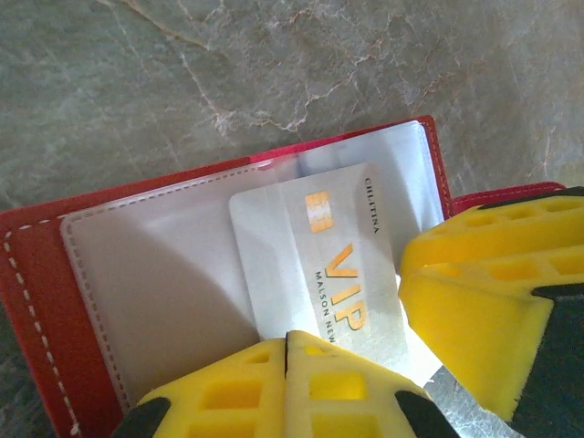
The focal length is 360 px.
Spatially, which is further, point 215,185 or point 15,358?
point 215,185

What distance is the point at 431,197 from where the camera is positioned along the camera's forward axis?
146 millimetres

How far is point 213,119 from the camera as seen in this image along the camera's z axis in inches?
3.78

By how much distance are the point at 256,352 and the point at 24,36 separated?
8.1cm

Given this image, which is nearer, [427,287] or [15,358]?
[15,358]

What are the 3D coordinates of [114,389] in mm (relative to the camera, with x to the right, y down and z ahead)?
(-35, 35, 73)

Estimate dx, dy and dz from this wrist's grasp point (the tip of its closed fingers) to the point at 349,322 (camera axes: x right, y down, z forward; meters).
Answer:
(0.017, -0.004, 0.013)

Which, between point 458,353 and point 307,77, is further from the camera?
point 307,77

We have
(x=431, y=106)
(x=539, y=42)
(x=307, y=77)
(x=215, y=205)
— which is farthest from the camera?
(x=539, y=42)

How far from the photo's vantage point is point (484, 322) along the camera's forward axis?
8.6cm

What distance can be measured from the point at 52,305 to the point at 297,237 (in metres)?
0.058

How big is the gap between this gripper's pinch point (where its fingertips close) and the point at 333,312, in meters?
0.018

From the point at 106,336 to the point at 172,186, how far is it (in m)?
0.035

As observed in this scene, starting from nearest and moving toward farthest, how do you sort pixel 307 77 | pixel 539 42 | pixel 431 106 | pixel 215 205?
pixel 215 205 < pixel 307 77 < pixel 431 106 < pixel 539 42

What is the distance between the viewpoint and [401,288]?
112 mm

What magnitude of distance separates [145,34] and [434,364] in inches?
5.57

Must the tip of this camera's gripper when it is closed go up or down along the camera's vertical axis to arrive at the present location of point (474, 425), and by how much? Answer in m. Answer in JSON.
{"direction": "down", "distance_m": 0.068}

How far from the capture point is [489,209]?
5.16 inches

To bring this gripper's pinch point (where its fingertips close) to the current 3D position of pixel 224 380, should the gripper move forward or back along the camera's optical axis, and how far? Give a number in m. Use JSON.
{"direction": "back", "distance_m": 0.023}

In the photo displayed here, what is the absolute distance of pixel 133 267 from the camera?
76mm

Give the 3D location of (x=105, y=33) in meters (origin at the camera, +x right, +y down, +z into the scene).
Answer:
(-0.041, -0.042, 0.080)

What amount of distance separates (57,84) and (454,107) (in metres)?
0.181

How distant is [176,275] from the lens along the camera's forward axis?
81 millimetres

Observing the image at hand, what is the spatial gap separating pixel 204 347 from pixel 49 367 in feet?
0.101

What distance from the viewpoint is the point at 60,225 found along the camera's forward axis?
0.069m

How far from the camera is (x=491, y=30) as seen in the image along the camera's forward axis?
230mm

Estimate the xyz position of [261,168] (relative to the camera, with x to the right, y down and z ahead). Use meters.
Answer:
(-0.007, -0.014, 0.097)
